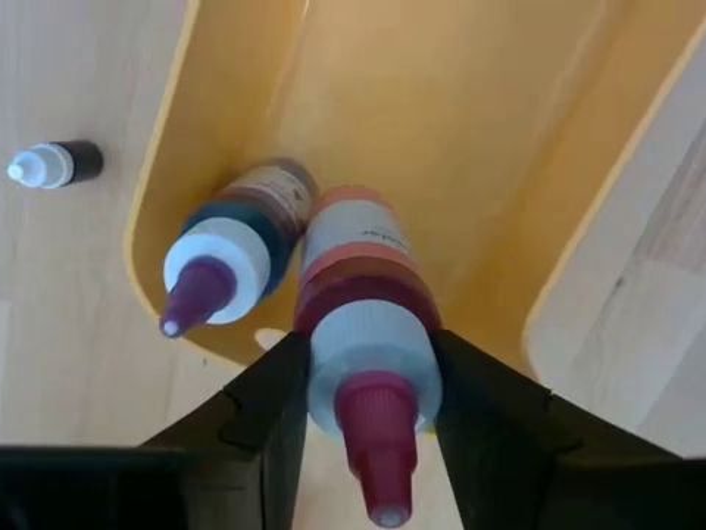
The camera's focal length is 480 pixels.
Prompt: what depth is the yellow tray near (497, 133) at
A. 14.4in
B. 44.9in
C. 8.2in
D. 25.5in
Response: C.

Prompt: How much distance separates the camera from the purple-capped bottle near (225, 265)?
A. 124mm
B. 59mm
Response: A.

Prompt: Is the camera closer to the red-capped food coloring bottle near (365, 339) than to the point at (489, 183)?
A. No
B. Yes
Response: B.

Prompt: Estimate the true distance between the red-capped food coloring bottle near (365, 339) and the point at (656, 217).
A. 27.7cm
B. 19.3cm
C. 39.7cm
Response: B.

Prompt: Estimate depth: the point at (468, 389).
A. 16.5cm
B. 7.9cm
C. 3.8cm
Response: B.

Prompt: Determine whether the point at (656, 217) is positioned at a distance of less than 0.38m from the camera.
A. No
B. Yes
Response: B.

